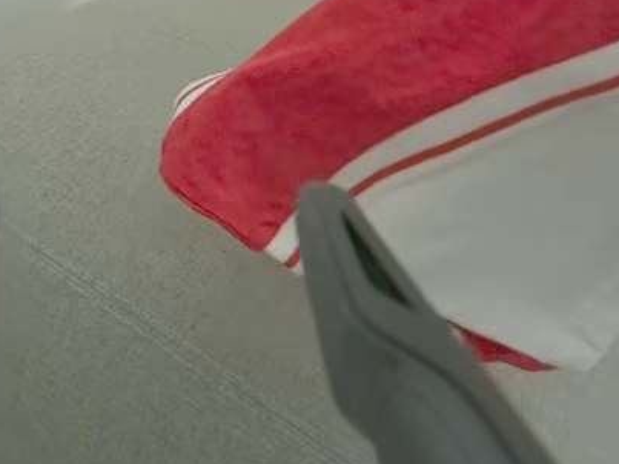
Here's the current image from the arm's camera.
**Depth to the seat at [95, 331], please.**
40.8 cm

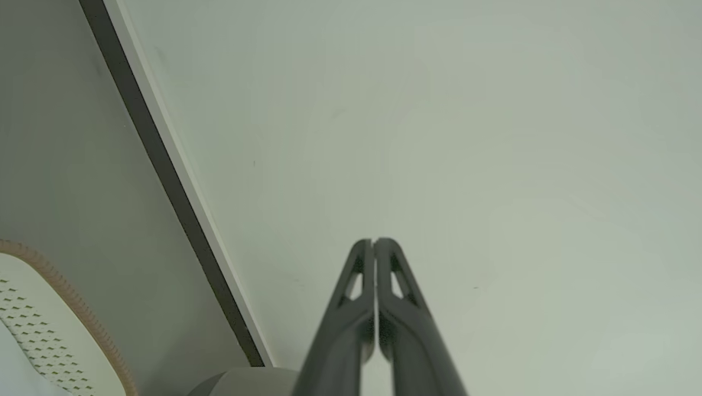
**Depth to the basket at [67, 327], please.**
39.5 cm

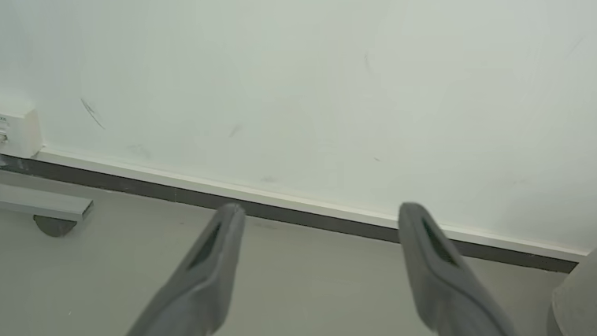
**Depth to the spot at pixel [268, 278], please.**
71.0 cm

